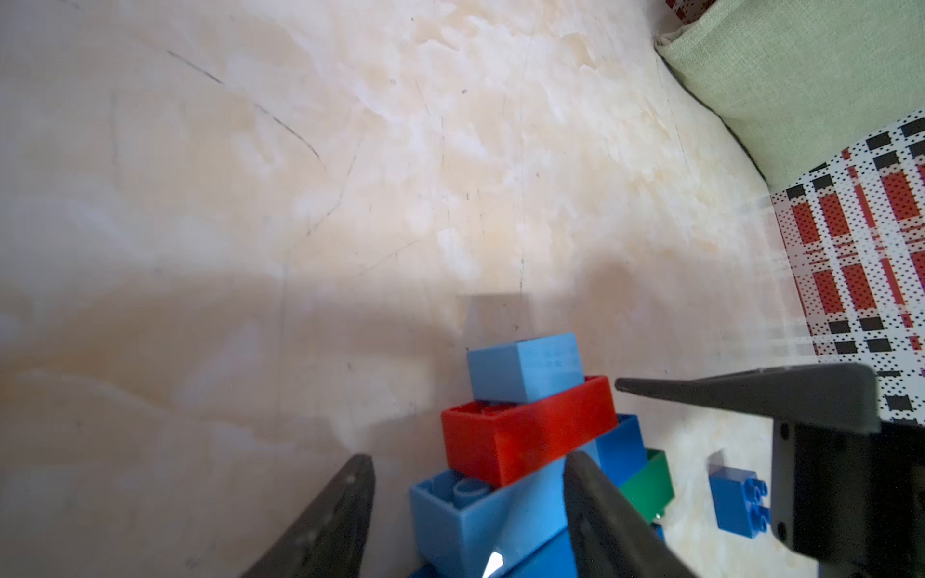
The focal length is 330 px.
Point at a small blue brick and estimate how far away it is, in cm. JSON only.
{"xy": [518, 372], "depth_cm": 11.4}
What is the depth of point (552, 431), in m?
0.111
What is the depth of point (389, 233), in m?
0.127
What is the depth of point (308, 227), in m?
0.110
